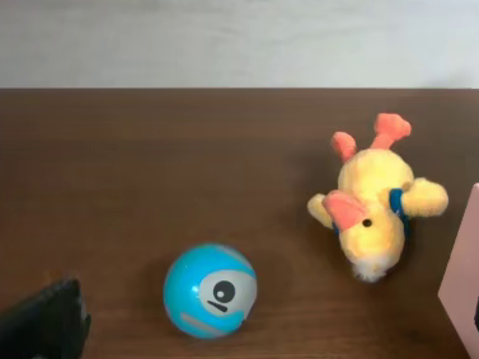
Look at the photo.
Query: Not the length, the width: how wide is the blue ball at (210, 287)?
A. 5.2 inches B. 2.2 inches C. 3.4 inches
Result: B.
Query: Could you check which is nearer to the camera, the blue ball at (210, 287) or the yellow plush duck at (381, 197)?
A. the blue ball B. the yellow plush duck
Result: A.
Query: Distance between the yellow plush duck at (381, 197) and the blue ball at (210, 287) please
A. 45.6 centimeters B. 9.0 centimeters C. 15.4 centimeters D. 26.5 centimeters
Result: C.
